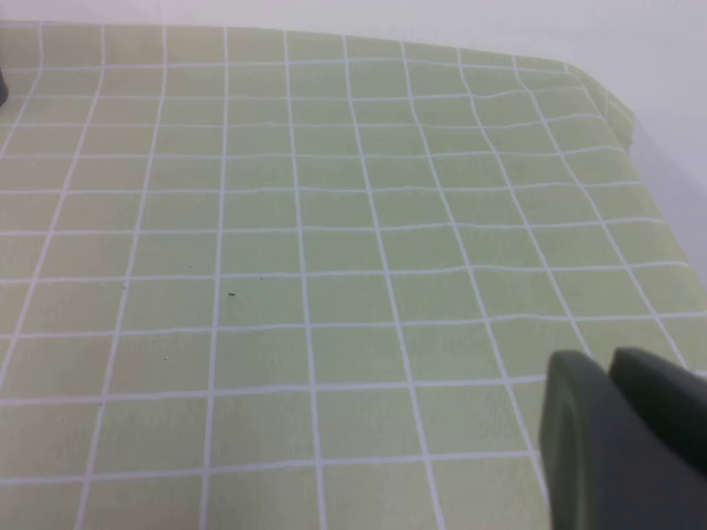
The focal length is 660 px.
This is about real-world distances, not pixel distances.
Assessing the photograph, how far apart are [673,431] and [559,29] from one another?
1.813 ft

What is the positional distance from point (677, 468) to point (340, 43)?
1.762ft

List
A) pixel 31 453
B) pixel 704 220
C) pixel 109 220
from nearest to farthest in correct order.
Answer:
pixel 31 453, pixel 109 220, pixel 704 220

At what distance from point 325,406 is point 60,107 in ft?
1.041

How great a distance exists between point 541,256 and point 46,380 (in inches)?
10.99

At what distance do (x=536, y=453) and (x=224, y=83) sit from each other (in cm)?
36.5

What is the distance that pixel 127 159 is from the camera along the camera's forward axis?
1.455ft

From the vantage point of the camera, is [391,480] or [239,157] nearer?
[391,480]

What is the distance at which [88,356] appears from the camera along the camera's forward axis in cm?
32.4

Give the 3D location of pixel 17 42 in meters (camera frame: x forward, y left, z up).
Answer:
(0.528, 0.258, 0.182)

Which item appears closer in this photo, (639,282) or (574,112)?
(639,282)

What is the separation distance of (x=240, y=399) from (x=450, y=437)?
99mm

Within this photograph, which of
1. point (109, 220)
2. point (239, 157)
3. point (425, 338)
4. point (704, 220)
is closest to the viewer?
point (425, 338)

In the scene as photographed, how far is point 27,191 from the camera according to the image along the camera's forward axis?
0.411m

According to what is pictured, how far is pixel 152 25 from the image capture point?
544 millimetres

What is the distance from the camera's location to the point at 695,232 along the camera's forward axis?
2.328 feet

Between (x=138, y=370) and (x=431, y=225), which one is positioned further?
(x=431, y=225)

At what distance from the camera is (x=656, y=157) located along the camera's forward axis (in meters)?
0.651

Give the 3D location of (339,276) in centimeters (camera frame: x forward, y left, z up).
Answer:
(37.6, 0.3, -0.2)

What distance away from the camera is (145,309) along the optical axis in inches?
13.71

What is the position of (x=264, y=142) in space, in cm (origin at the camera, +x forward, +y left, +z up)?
(47.2, 5.6, 9.2)

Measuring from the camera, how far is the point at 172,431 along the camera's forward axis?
11.67 inches

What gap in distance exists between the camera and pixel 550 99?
21.37 inches
